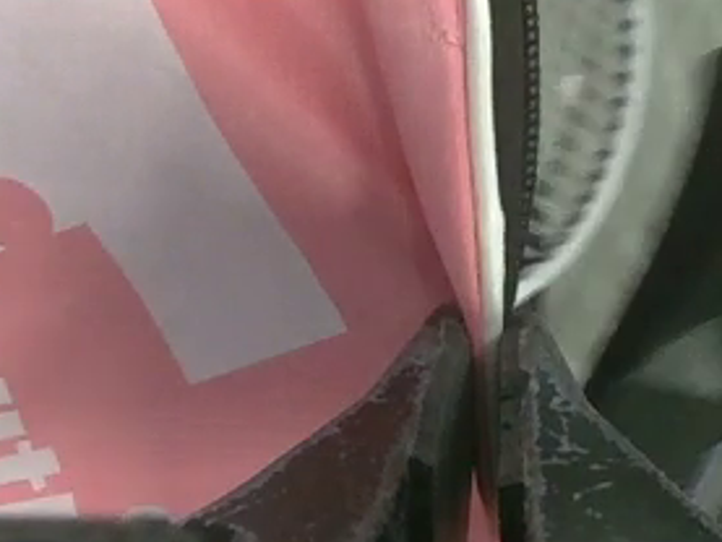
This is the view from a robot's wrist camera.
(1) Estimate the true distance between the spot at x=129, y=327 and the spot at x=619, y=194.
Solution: My estimate is 23.1 cm.
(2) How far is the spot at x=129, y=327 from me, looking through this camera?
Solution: The depth is 18.5 cm.
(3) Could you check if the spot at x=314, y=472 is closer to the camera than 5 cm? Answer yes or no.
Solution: No
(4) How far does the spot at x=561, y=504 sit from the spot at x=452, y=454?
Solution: Estimated: 2.5 cm.
